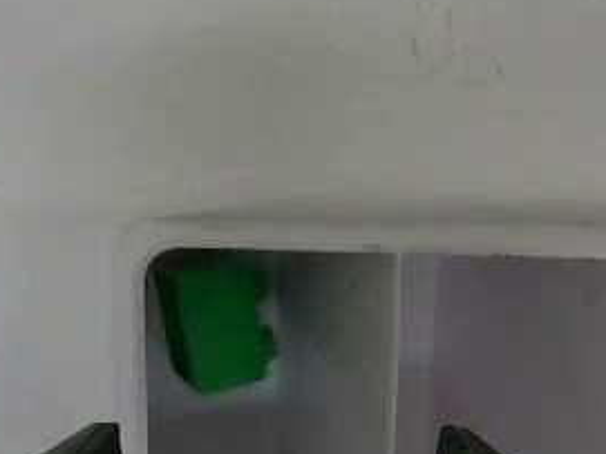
- point (269, 396) camera depth (metres): 0.26
- point (146, 177) camera depth (metres): 0.24
- point (285, 173) camera depth (metres): 0.26
- point (401, 443) camera depth (metres): 0.27
- point (383, 101) camera depth (metres): 0.26
- point (604, 443) camera depth (metres): 0.18
- point (242, 108) range from camera (metres): 0.25
